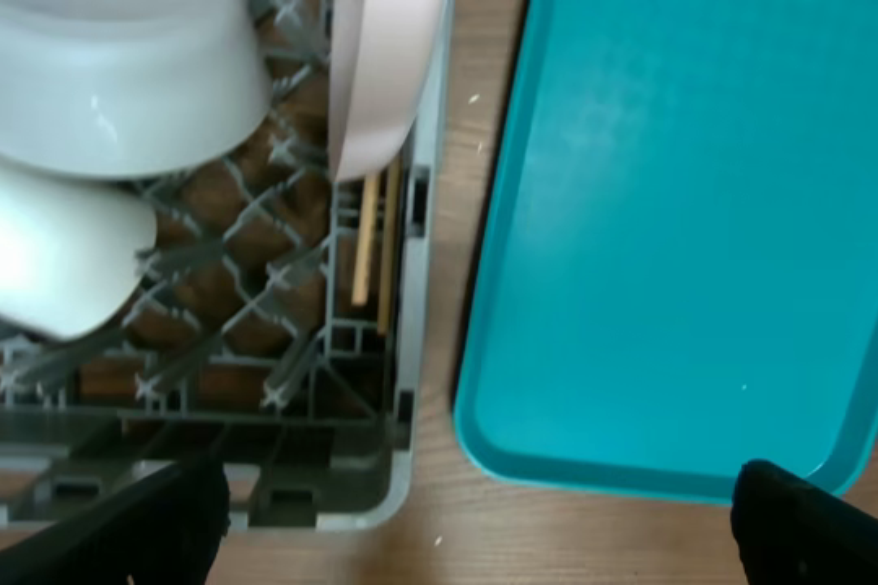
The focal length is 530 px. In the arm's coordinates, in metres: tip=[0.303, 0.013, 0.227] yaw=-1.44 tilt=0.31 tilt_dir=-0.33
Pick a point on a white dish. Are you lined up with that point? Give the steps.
White dish: at (117, 88)
Going straight down, the gripper lands at: (427, 280)
Offset right in the image ≈ -0.106 m
Offset up in the image ≈ 0.086 m
Image right, in the arm's axes = (cos(yaw), sin(yaw)) = (cos(-1.44), sin(-1.44)) = (0.130, -0.991)
Image up, in the arm's axes = (-sin(yaw), cos(yaw)) = (0.991, 0.130)
Move = offset right · image right + offset up · image up = -0.106 · (0.130, -0.991) + 0.086 · (0.991, 0.130) = (0.071, 0.116) m
Target = tip + move = (0.303, 0.013) + (0.071, 0.116) = (0.374, 0.129) m
Distance to move = √(0.071² + 0.116²) = 0.136 m
Lined up (within 0.02 m)? 0.136 ≥ 0.02, so no
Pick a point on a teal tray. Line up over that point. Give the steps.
Teal tray: at (738, 135)
Going straight down, the gripper lands at: (427, 280)
Offset right in the image ≈ 0.196 m
Offset up in the image ≈ 0.090 m
Image right, in the arm's axes = (cos(yaw), sin(yaw)) = (cos(-1.44), sin(-1.44)) = (0.130, -0.991)
Image up, in the arm's axes = (-sin(yaw), cos(yaw)) = (0.991, 0.130)
Move = offset right · image right + offset up · image up = 0.196 · (0.130, -0.991) + 0.090 · (0.991, 0.130) = (0.115, -0.183) m
Target = tip + move = (0.303, 0.013) + (0.115, -0.183) = (0.418, -0.170) m
Distance to move = √(0.115² + (-0.183)²) = 0.216 m
Lined up before moving (within 0.02 m)? 0.216 ≥ 0.02, so no
